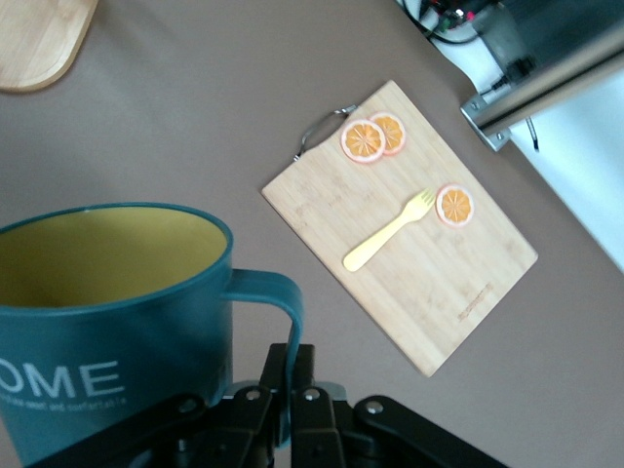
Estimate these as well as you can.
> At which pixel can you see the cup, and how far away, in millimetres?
x=108, y=312, 96 millimetres
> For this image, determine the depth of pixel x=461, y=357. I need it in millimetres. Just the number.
525
